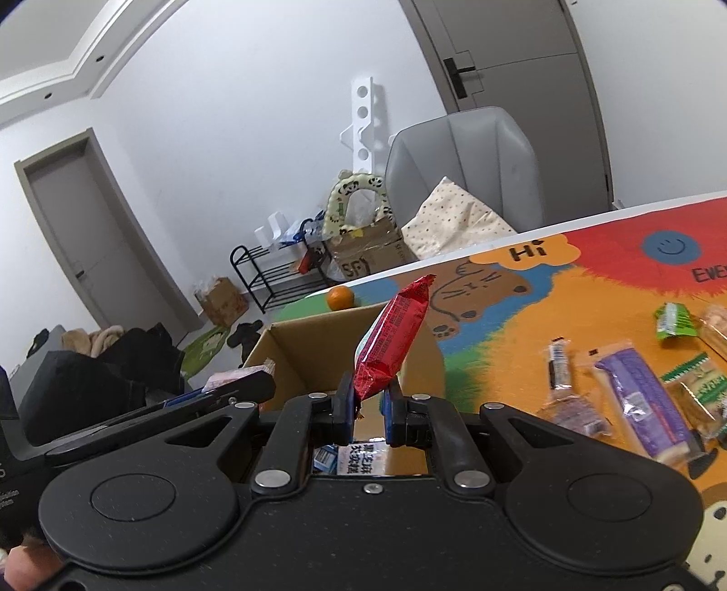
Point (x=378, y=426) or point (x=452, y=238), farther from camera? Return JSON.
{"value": "point (x=452, y=238)"}
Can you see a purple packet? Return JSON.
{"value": true}
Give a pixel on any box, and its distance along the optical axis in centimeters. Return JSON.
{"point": [309, 359], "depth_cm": 34.5}
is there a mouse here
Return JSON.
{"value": false}
